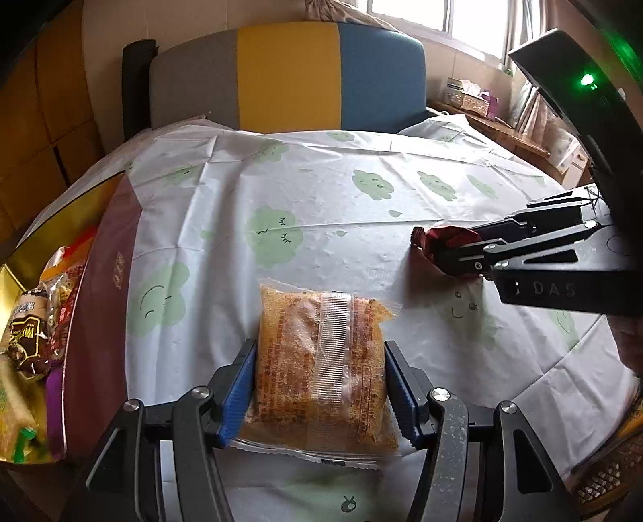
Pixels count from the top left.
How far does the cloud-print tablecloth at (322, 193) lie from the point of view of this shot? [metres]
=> 0.229 m
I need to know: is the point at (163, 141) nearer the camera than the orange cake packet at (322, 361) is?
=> no
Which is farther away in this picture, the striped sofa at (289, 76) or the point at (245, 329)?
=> the striped sofa at (289, 76)
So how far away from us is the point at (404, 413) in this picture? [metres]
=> 0.075 m
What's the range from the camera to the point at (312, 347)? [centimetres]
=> 10.1 cm
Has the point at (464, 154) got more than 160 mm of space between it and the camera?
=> yes
